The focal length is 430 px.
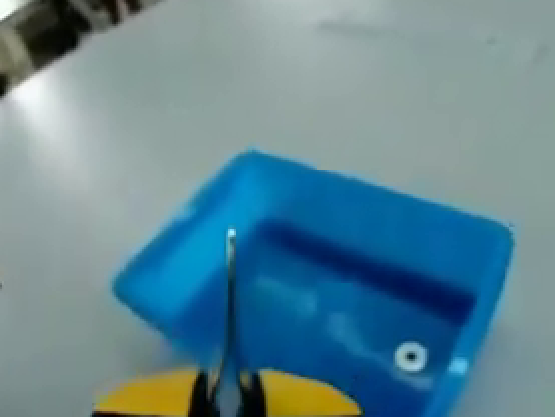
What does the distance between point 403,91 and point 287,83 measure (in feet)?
0.404

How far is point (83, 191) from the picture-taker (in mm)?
363

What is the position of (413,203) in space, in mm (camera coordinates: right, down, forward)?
(69, -1, 208)

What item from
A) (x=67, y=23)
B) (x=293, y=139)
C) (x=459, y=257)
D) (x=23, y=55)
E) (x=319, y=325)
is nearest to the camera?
(x=459, y=257)

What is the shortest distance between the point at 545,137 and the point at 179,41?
0.511m

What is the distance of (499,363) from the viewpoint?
18.9cm

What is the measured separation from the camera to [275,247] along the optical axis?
272 mm

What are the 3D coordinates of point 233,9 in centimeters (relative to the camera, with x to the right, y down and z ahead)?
(-6.8, -33.2, 65.1)

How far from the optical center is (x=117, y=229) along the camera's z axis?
0.318 metres

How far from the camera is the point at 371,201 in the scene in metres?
0.226

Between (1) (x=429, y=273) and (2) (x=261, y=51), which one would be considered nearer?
(1) (x=429, y=273)

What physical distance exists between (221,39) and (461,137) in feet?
1.240

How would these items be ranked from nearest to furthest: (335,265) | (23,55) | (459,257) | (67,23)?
(459,257) → (335,265) → (67,23) → (23,55)

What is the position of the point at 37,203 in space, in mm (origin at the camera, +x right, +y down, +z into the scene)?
(-232, 0, 366)

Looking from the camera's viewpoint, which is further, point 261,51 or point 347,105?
point 261,51

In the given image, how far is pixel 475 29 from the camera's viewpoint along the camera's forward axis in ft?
1.453

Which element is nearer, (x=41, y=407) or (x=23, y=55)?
(x=41, y=407)

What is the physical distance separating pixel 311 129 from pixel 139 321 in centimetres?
21.3

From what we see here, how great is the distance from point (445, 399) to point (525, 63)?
37.7cm

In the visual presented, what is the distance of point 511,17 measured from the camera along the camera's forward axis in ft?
1.487

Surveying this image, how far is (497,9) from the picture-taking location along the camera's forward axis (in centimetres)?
47.5

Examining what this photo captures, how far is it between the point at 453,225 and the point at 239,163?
13.3cm

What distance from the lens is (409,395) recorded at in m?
0.188
